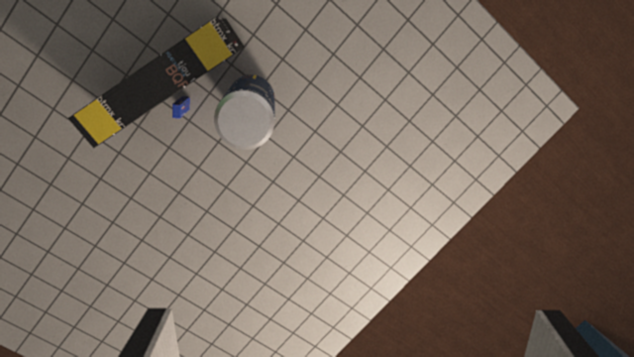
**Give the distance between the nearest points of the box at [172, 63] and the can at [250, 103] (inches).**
1 in

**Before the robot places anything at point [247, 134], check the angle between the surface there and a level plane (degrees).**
0°

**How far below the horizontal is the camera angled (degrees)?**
70°

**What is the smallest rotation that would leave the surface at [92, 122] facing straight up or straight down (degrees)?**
0°

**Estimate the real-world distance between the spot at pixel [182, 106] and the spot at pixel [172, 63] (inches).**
3 in

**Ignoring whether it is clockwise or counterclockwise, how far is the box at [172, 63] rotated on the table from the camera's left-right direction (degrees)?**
32°

